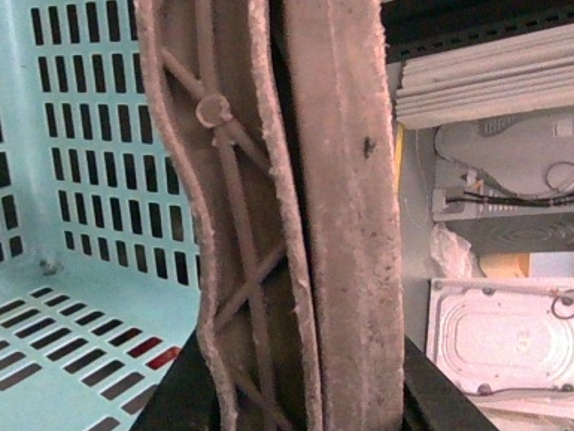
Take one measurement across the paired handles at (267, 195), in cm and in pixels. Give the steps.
Physical span ≈ 2.6 cm
Opposite edges: (190, 200), (393, 189)
Span in pixels = √((393 − 190)² + (200 − 189)²) = 203 px
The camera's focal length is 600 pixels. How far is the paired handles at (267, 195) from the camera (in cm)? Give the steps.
Depth = focal length × physical span ÷ span in pixels = 600 × 2.6 ÷ 203 = 7.7 cm
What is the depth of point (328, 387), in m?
0.073
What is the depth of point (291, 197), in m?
0.073
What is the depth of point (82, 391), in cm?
28.9
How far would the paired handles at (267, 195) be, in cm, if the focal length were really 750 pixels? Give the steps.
Depth = focal length × physical span ÷ span in pixels = 750 × 2.6 ÷ 203 = 9.6 cm
